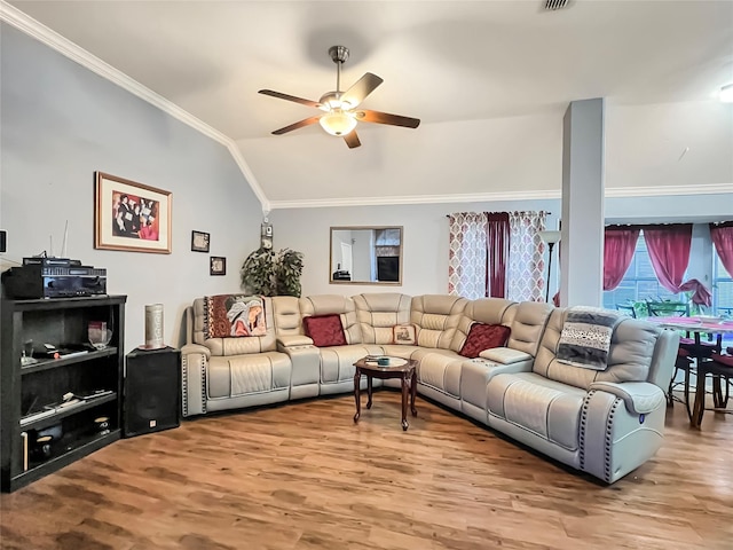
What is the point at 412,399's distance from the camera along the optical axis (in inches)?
139

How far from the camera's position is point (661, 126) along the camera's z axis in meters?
4.05

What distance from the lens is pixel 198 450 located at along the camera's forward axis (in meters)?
2.80

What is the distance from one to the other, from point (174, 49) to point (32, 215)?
1.62 m

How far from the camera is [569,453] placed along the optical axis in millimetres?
2486

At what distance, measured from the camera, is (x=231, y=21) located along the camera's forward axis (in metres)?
2.50

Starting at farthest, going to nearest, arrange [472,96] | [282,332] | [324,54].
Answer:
[282,332]
[472,96]
[324,54]

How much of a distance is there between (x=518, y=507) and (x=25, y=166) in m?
3.94

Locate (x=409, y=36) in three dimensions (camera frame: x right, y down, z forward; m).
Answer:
(0.31, -1.71, 2.64)

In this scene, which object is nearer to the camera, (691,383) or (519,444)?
(519,444)

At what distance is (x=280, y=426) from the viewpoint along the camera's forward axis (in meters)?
3.26

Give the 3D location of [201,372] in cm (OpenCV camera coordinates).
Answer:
(-151, 89, 335)

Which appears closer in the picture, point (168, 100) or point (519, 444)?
point (519, 444)

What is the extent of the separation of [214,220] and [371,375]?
284 cm

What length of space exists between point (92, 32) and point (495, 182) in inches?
176

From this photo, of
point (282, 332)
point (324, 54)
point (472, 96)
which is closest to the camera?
point (324, 54)

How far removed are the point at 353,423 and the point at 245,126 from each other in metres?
3.53

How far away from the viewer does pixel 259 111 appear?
395cm

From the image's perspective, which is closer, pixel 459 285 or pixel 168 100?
pixel 168 100

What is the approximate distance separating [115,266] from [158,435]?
4.99ft

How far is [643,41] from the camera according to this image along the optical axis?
2.70m

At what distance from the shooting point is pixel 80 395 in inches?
113

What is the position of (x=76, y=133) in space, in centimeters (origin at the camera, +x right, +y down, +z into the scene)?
(-232, -113, 295)
